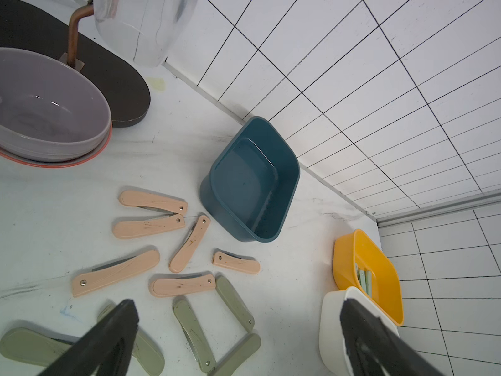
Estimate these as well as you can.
> how much sideways and how much vertical for the gripper to target the grey bowl at column 30, row 102
In m, please.
The horizontal and vertical correction to target the grey bowl at column 30, row 102 is 0.225 m left and 0.063 m up.
> 0.084 m forward along the gripper axis — would that still leave it short of the grey bowl at column 30, row 102? Yes or no?
Yes.
